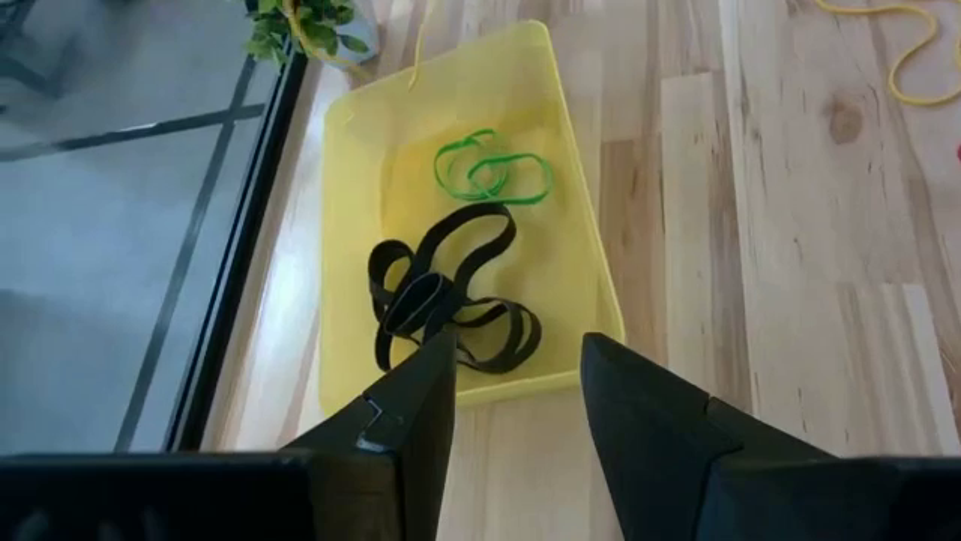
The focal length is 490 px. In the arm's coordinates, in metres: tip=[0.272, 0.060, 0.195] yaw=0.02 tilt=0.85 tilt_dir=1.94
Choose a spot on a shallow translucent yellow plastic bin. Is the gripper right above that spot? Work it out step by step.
Shallow translucent yellow plastic bin: pixel (488, 84)
Going straight down, the gripper lands at: (633, 444)
Gap right in the image ≈ -0.073 m
Gap up in the image ≈ 0.274 m
Image right, in the arm's axes = (cos(yaw), sin(yaw)) = (cos(0.02), sin(0.02)) = (1.000, 0.020)
Image up, in the arm's axes = (-sin(yaw), cos(yaw)) = (-0.020, 1.000)
Move = gap right * image right + gap up * image up = -0.073 * (1.000, 0.020) + 0.274 * (-0.020, 1.000) = (-0.078, 0.273) m
New position = tip + move = (0.272, 0.060) + (-0.078, 0.273) = (0.194, 0.333) m
Distance to move = sqrt((-0.078)^2 + 0.273^2) = 0.284 m
Lined up (within 0.02 m)? 0.284 >= 0.02, so no
